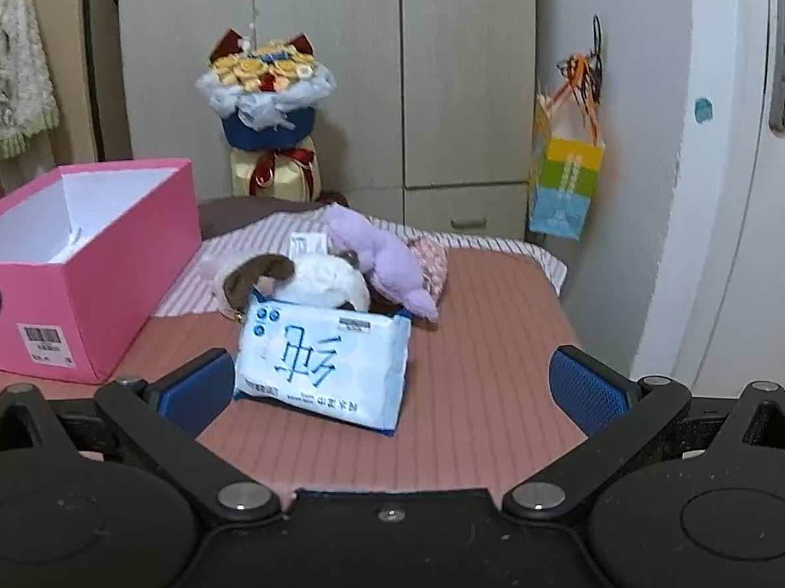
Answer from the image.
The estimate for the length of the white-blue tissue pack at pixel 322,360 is 12 cm.
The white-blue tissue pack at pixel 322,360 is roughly 7 cm across.
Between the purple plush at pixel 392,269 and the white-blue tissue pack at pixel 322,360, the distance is 11 cm.
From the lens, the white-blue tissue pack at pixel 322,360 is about 33 cm away.
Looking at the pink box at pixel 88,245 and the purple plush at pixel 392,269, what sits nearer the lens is the pink box.
